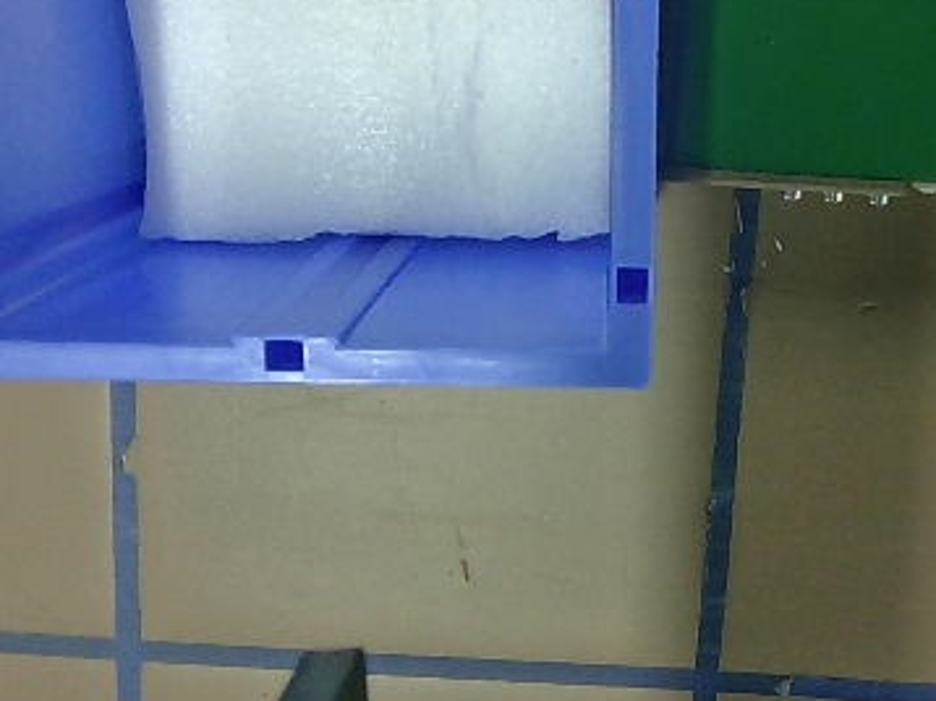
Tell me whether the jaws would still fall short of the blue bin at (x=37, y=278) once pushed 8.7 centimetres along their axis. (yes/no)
Yes
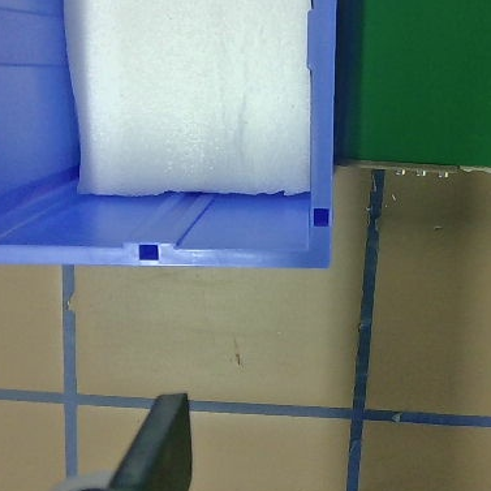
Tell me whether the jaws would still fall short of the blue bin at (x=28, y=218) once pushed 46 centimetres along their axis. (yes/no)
No
